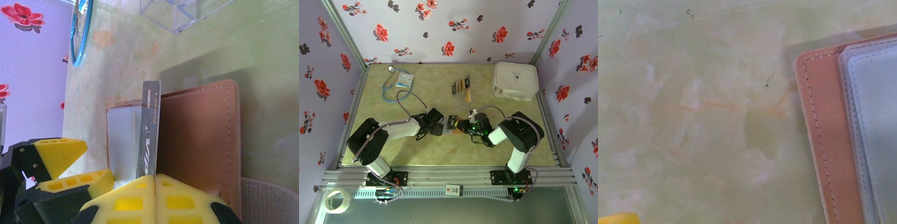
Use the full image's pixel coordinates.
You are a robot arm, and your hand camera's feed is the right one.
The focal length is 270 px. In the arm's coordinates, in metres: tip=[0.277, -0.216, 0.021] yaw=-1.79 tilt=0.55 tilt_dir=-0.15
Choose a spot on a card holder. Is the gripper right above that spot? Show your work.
Card holder: pixel (824, 168)
Going straight down, the gripper lands at: (774, 204)
Gap right in the image ≈ 0.020 m
Gap up in the image ≈ 0.014 m
Image right, in the arm's axes = (cos(yaw), sin(yaw)) = (cos(-1.79), sin(-1.79)) = (-0.217, -0.976)
Image up, in the arm's axes = (-sin(yaw), cos(yaw)) = (0.976, -0.217)
Move = gap right × image right + gap up × image up = 0.020 × (-0.217, -0.976) + 0.014 × (0.976, -0.217) = (0.009, -0.023) m
Target = tip + move = (0.277, -0.216) + (0.009, -0.023) = (0.286, -0.239) m
Length of the move = √(0.009² + (-0.023)²) = 0.025 m
Lined up (within 0.02 m)? 0.025 ≥ 0.02, so no
